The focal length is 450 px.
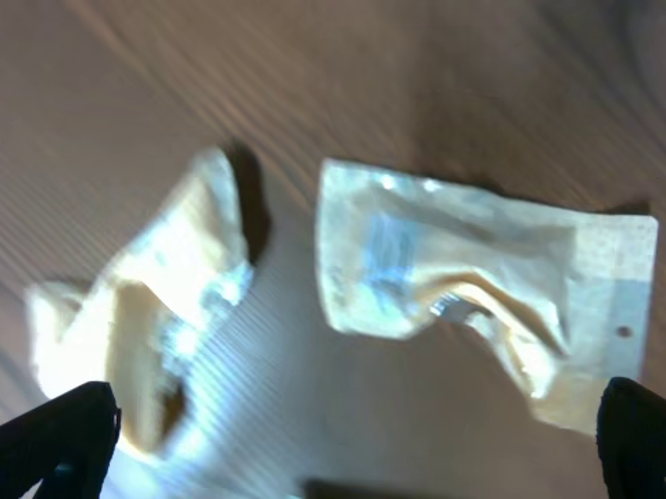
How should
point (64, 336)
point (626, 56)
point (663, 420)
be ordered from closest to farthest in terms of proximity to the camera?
point (663, 420), point (64, 336), point (626, 56)

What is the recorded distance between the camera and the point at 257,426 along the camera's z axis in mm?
326

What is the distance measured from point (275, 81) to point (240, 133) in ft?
0.147

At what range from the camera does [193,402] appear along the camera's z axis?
327 mm

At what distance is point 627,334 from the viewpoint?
0.278 metres

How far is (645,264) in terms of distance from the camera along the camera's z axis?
11.38 inches

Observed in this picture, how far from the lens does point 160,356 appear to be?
0.315 metres

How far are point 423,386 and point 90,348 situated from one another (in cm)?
22.1

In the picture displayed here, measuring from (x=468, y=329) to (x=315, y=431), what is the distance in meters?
0.132

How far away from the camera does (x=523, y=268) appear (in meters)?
0.277

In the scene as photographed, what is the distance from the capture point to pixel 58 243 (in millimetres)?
327

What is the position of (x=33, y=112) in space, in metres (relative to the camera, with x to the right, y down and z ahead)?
(-0.219, -0.100, 0.325)

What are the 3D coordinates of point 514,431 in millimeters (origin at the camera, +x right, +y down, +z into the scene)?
(130, 131, 322)

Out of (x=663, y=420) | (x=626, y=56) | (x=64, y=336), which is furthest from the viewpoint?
(x=626, y=56)

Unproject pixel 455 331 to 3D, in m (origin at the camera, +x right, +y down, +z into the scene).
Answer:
(0.087, 0.059, 0.322)

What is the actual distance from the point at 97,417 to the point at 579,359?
0.916 ft

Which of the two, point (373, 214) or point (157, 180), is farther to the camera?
point (157, 180)

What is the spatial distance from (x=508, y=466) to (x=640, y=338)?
12.8cm

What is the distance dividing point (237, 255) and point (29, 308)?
0.173 metres

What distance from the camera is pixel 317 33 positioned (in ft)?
1.047

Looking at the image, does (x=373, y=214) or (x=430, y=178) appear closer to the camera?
(x=373, y=214)

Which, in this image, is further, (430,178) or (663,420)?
(430,178)

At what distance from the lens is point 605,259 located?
30.1 cm
